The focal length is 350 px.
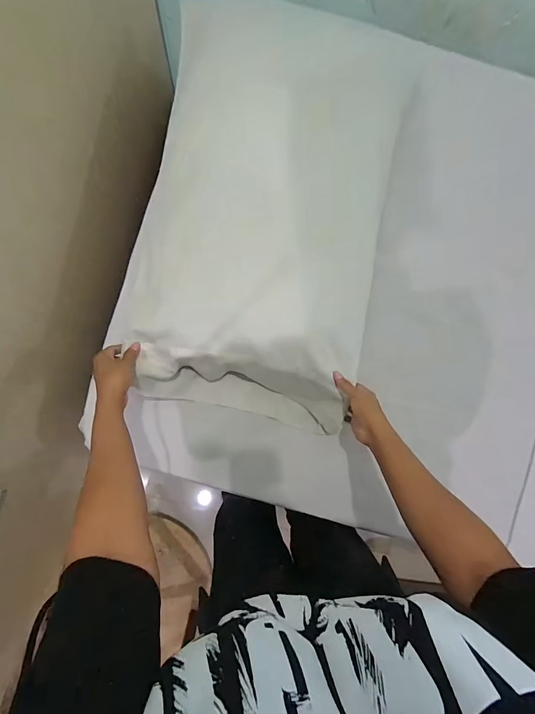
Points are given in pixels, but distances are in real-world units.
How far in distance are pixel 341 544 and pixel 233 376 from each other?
503 millimetres

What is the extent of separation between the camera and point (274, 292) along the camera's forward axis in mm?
560

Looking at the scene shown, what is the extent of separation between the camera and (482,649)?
0.722ft

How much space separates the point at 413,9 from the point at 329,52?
0.999ft

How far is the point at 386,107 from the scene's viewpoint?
677 millimetres

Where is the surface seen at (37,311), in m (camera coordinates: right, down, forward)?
(-0.480, -0.094, 0.712)

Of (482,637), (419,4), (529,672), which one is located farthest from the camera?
(419,4)

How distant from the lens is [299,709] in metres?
0.199

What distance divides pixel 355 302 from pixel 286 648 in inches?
20.40

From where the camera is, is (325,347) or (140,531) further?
(325,347)

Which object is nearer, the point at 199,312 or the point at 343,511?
the point at 199,312

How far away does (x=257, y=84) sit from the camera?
600 mm

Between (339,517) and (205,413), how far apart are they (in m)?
0.343

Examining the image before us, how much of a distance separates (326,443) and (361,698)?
48.6 centimetres

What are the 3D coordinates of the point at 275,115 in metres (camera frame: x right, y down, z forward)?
(0.011, -0.397, 0.592)

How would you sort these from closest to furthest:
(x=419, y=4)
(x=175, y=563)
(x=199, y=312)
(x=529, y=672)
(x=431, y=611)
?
(x=529, y=672) < (x=431, y=611) < (x=199, y=312) < (x=419, y=4) < (x=175, y=563)

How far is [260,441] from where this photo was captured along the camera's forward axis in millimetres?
693

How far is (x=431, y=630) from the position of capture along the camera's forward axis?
9.31 inches

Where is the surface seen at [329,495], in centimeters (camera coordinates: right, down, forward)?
(12.5, 28.1, 69.8)

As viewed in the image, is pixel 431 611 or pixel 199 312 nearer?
pixel 431 611

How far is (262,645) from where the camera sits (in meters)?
0.239

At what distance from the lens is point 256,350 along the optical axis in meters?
0.572

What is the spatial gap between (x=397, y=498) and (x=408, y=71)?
0.811m
